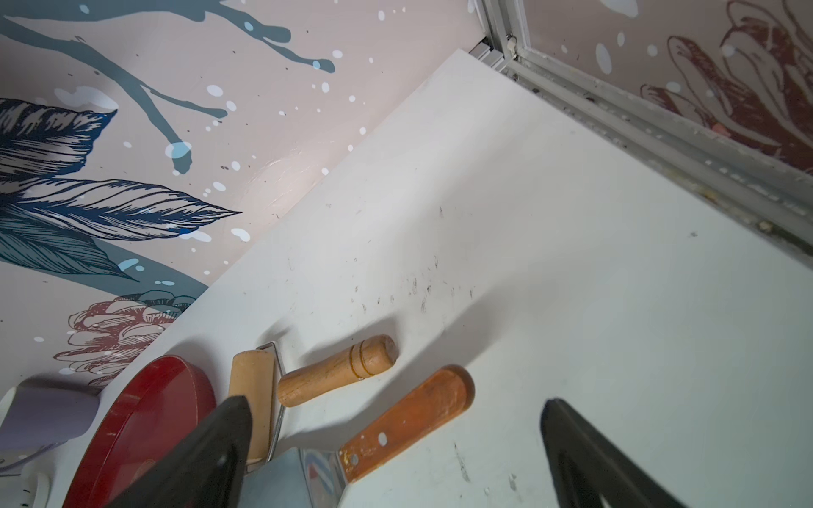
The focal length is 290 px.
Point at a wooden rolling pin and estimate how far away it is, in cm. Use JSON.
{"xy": [365, 358], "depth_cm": 23.1}
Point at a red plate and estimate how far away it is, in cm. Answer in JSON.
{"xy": [165, 401], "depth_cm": 40.2}
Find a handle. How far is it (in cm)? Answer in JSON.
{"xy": [441, 397], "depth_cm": 17.3}
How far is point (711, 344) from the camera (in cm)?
15.5
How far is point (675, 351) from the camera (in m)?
0.162
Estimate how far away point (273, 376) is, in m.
0.314
